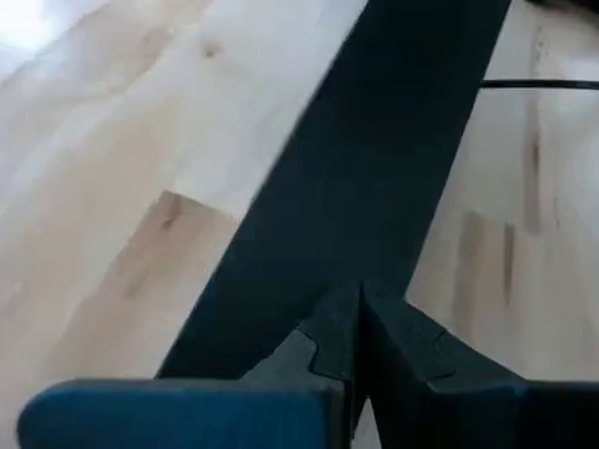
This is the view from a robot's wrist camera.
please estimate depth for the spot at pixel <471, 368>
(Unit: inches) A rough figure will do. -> Around 2 in
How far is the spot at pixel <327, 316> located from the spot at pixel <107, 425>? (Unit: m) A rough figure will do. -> Around 0.05 m
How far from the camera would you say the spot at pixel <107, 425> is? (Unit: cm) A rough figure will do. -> Around 4 cm
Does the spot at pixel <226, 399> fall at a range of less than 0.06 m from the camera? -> Yes
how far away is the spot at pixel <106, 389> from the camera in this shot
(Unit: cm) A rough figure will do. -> Around 4 cm
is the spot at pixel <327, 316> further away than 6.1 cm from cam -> Yes
